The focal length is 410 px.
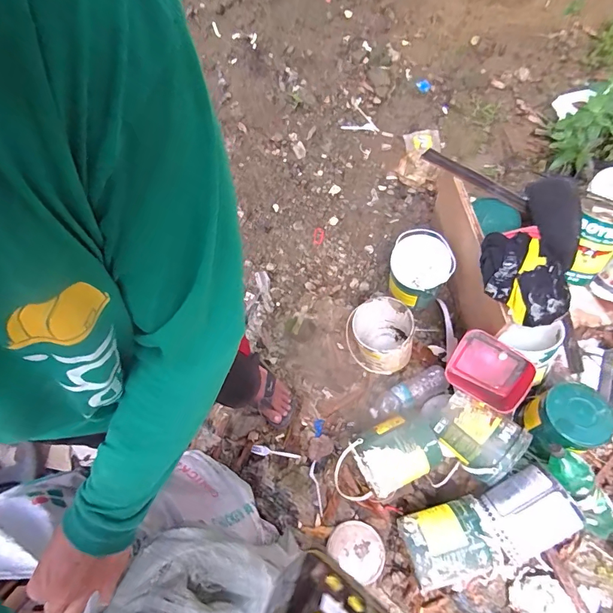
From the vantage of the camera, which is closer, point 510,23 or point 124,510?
point 124,510

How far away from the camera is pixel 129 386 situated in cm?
36.5

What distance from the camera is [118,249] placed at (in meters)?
0.213

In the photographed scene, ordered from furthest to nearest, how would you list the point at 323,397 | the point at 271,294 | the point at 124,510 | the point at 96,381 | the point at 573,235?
the point at 271,294 > the point at 323,397 > the point at 573,235 > the point at 124,510 > the point at 96,381

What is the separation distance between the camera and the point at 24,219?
167mm

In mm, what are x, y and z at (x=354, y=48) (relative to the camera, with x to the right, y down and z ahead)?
(217, -1163, 1856)

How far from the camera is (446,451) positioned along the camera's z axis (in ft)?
3.774

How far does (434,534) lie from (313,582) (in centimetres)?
67.7

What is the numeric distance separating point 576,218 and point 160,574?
1223 millimetres

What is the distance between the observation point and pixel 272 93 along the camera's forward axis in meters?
1.831

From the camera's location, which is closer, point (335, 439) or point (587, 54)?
point (335, 439)

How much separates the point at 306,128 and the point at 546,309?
1.205 metres

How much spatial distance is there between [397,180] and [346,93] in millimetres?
509

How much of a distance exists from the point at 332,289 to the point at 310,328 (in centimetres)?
16.6

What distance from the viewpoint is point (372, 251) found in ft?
4.972

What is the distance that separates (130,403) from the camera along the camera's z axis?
37.4 centimetres

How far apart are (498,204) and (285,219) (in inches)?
29.44

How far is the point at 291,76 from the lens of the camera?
1.836m

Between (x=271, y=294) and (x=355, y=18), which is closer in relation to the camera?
(x=271, y=294)

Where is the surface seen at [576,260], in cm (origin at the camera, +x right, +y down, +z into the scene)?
(74.2, -12.8, 113.2)

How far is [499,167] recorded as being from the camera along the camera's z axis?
1553 millimetres

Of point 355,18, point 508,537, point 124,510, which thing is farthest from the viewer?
point 355,18

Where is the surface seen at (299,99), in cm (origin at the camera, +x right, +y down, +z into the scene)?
(-3.2, -88.2, 175.0)
